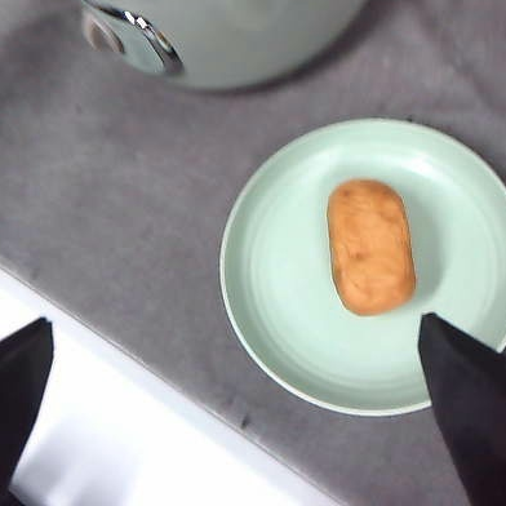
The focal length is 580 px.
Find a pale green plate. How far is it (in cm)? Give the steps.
Position in the image: (347, 363)
Edges: (251, 356), (492, 172)
Span in the image = sqrt((492 - 251)^2 + (356 - 172)^2) = 303 px
Actual span: about 19.9 cm
Distance from the camera = focal length * actual span / span in the image = 580 * 19.9 / 303 = 38.1 cm
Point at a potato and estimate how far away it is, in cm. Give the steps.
Position in the image: (373, 270)
Edges: (361, 180), (378, 313)
Span in the image = sqrt((378 - 361)^2 + (313 - 180)^2) = 134 px
Actual span: about 8.8 cm
Distance from the camera = focal length * actual span / span in the image = 580 * 8.8 / 134 = 38.1 cm
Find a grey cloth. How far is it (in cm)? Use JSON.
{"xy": [94, 176], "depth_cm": 51.1}
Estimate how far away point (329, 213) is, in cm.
39.5
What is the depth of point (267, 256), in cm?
42.5
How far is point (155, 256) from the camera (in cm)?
46.3
